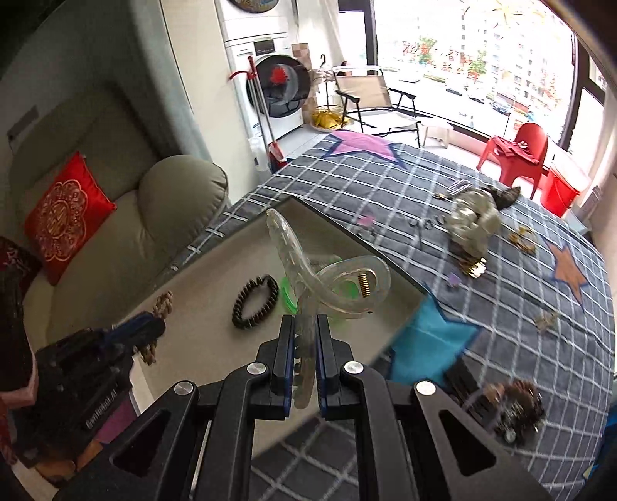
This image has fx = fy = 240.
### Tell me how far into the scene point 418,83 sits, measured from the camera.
138 cm.

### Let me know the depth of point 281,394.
7 cm.

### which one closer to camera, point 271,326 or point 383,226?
Point 271,326.

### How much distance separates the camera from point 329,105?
171 cm.

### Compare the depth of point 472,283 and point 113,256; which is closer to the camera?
Point 472,283.

